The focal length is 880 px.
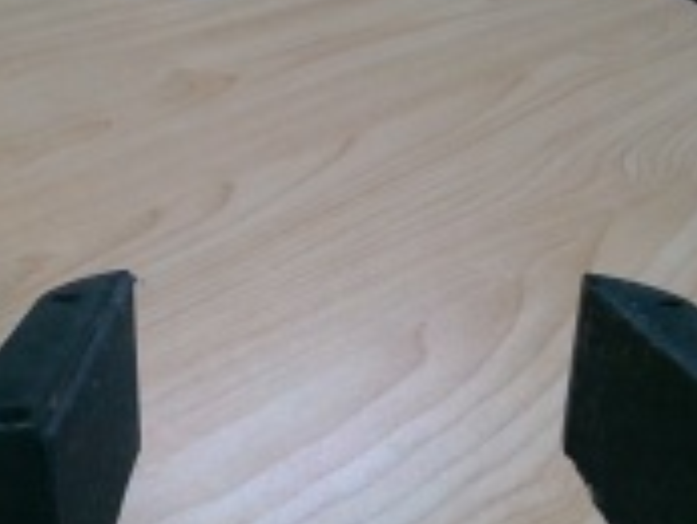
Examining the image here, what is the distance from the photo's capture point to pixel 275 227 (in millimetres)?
333

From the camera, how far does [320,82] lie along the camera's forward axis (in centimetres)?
40.7

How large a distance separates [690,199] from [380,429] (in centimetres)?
19.9

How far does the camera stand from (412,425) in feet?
0.918

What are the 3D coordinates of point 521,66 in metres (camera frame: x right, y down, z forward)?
(0.085, -0.097, 0.450)

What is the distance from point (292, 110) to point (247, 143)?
32mm

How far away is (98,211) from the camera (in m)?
0.321

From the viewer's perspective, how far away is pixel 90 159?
0.342 metres

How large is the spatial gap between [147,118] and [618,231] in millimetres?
201

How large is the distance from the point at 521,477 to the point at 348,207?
0.419ft

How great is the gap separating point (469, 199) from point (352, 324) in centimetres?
9.0

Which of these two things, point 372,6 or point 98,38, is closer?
point 98,38

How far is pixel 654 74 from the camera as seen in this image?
46.6 cm

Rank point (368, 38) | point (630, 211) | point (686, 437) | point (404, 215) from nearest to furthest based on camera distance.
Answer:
1. point (686, 437)
2. point (404, 215)
3. point (630, 211)
4. point (368, 38)

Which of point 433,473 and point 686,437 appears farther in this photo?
point 433,473

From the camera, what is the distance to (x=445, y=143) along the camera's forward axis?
15.42 inches

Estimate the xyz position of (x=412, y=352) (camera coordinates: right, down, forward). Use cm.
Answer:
(2.1, 3.1, 30.1)

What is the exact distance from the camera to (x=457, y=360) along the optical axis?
0.303m

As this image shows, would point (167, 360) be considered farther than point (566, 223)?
No

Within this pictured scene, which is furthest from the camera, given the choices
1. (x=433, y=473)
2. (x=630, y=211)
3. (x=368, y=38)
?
(x=368, y=38)

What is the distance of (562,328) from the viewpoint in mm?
323

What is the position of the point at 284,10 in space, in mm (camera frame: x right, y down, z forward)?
(-34, -128, 449)

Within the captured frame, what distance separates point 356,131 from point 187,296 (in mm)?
125
